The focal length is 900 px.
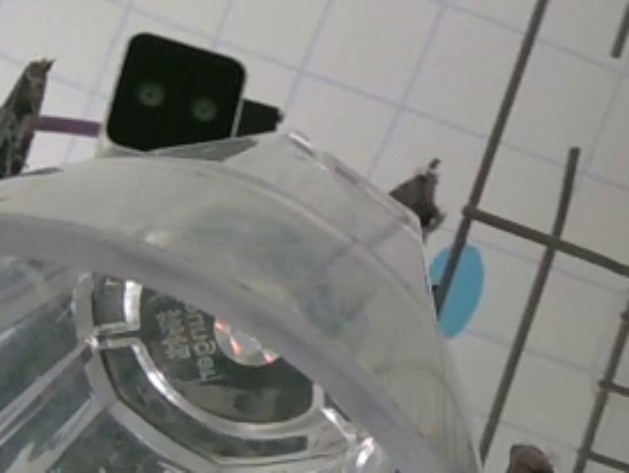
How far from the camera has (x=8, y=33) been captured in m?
0.758

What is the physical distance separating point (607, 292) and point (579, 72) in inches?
7.40

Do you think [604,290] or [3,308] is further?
[604,290]

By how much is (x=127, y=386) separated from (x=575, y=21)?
65.9cm

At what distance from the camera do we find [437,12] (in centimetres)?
73.4

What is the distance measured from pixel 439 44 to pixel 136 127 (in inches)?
18.48

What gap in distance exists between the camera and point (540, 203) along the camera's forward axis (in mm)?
737

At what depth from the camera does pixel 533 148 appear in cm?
73.5

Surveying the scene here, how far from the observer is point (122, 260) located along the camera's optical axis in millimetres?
75

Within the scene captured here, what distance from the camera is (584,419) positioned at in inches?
29.25

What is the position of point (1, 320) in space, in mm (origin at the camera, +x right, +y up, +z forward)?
(-45, -12, 140)

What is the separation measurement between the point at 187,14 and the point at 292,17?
0.281ft

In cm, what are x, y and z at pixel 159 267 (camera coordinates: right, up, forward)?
(-1.2, -0.2, 7.4)

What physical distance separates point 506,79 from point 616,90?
95mm

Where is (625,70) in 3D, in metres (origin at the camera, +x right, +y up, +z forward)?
(0.263, 0.141, 0.726)

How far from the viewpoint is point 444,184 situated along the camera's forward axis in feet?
2.444

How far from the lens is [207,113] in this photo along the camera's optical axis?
0.319 metres

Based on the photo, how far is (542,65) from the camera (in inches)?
28.78

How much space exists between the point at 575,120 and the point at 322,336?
70.1 centimetres
